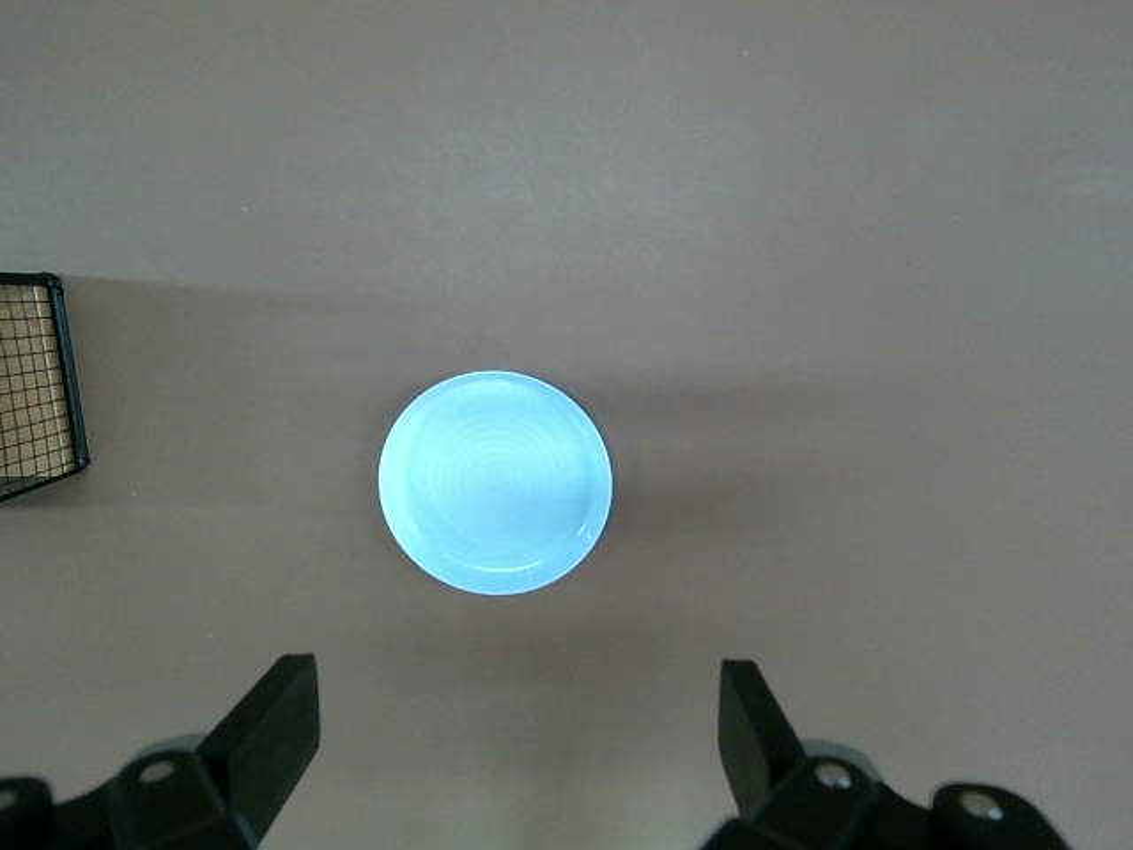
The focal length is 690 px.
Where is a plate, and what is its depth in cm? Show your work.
Position in the image: (493, 468)
Endpoints: (377, 482), (611, 482)
Size in pixels = 611 - 377 = 234 px
Real size ~ 18.9 cm
Distance = focal length * real size / size in pixels = 690 * 18.9 / 234 = 55.7 cm
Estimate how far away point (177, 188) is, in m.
0.52
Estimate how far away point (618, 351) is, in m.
0.54
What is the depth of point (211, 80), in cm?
49.9
